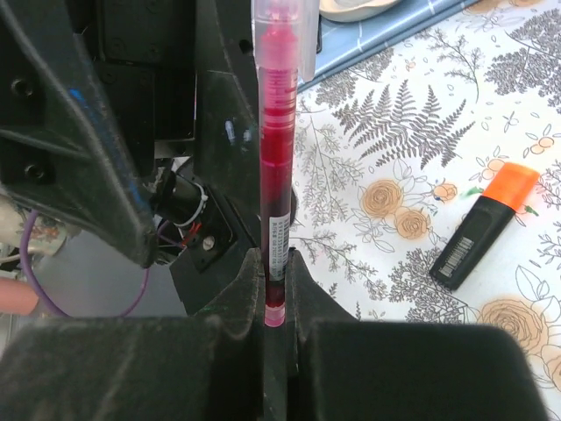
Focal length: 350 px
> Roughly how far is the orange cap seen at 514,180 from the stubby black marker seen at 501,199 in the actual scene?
18 millimeters.
